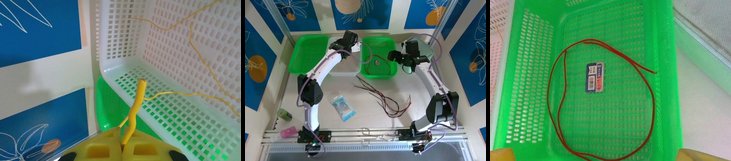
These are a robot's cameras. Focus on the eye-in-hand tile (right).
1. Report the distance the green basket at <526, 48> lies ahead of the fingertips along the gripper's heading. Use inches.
10.6 inches
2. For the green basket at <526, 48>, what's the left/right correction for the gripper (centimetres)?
12.4 centimetres left
